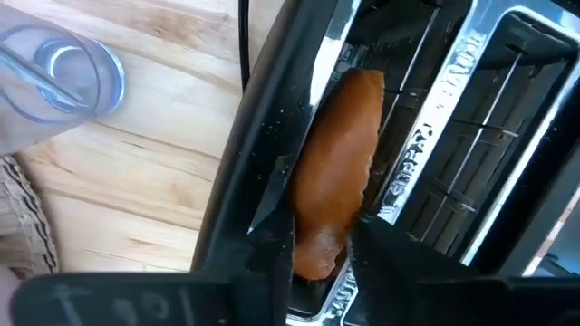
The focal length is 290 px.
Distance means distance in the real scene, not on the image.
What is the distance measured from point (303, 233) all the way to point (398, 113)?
0.174 feet

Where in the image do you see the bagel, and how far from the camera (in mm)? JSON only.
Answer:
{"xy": [333, 177], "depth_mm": 93}

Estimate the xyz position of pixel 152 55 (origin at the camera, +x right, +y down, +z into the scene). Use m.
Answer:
(-0.109, -0.084, 0.225)

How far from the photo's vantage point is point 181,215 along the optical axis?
0.262 meters

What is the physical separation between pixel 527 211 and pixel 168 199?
0.247 metres

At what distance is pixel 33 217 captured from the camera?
250 millimetres

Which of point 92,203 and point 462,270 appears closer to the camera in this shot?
point 462,270

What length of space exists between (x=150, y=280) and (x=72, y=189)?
27.3cm

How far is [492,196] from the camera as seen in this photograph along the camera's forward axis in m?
0.103

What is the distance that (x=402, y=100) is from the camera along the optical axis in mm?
103

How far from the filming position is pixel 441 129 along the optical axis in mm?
93

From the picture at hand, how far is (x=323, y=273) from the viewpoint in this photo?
102mm

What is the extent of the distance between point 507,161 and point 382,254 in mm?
65

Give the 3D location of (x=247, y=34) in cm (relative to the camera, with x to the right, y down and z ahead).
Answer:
(-3.6, -10.1, 22.7)

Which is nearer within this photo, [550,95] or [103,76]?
[550,95]

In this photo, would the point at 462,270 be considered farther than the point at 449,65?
No

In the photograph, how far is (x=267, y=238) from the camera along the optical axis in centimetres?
7.5

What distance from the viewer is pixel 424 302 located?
0.053 m
